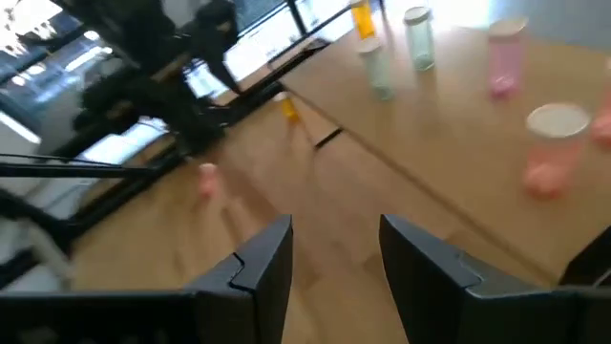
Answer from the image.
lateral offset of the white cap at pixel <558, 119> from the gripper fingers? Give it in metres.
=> 0.129 m to the right
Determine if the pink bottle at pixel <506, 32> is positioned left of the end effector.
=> No
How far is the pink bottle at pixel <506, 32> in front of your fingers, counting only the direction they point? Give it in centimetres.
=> Approx. 16.0 cm
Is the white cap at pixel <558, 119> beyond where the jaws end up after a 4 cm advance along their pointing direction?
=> Yes
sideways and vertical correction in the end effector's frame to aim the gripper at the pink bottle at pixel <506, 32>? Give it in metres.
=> 0.137 m to the right / 0.073 m up
